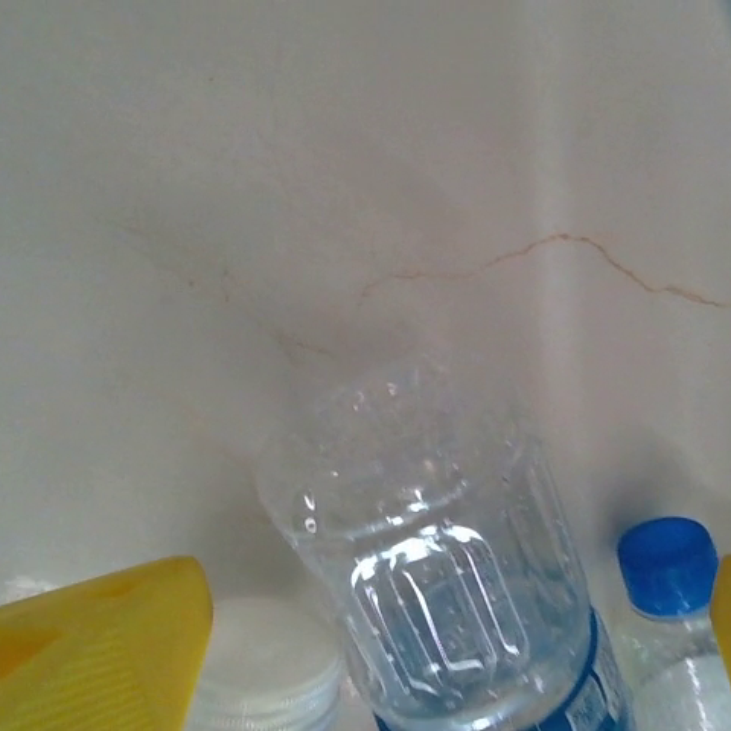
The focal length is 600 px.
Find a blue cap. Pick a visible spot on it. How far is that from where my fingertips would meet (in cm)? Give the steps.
Where the fingertips would meet: pixel (460, 587), depth ≈ 9.4 cm
Blue cap: pixel (667, 555), depth ≈ 18.1 cm
Ahead = object depth - fingertip depth = 18.1 - 9.4 = 8.7 cm
Right of the fingertips ≈ 6.4 cm
Down from the fingertips ≈ 2.3 cm
Distance = √(ahead² + right² + down²) = √(8.7² + 6.4² + 2.3²) = 11.0 cm
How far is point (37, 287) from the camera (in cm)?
13.3
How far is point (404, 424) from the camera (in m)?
0.171
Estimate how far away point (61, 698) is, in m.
0.062
